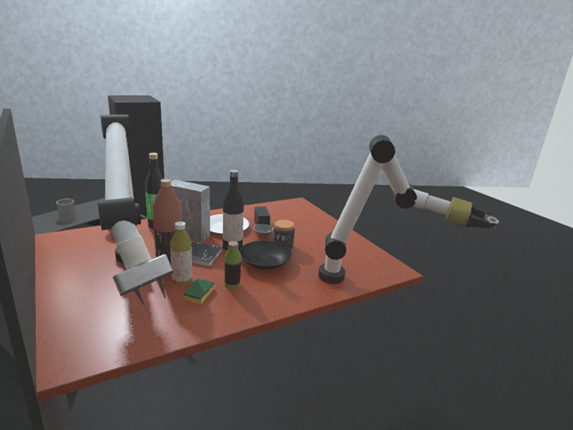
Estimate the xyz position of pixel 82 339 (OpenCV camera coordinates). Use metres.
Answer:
(-0.518, 0.316, 1.020)

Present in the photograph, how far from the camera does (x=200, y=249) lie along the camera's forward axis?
4.779 ft

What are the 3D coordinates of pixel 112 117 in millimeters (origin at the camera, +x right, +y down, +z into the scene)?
(-548, -307, 1260)

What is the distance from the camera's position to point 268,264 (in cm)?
142.2

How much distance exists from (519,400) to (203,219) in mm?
1949

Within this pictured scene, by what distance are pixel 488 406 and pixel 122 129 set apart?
7.185ft

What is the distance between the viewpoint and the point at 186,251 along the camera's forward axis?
4.035ft

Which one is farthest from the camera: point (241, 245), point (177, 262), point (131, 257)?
point (241, 245)

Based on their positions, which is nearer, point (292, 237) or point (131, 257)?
point (131, 257)

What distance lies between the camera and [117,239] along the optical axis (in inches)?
38.27

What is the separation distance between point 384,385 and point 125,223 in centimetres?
177.1

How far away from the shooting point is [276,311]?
118.3cm

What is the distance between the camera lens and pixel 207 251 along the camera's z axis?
144.6cm

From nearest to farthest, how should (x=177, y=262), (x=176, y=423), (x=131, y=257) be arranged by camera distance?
(x=131, y=257), (x=177, y=262), (x=176, y=423)

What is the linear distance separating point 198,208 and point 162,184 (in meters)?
0.274

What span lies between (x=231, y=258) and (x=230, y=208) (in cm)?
25.4

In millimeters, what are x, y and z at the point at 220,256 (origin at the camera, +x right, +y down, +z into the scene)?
(-241, 150, 1457)

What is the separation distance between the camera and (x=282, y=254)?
1.466m

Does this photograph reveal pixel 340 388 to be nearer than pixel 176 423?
No

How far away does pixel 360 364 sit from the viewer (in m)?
2.314

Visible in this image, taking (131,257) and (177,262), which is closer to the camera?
(131,257)

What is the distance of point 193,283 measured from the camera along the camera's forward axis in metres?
1.241

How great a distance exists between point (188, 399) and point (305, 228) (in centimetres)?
107.2
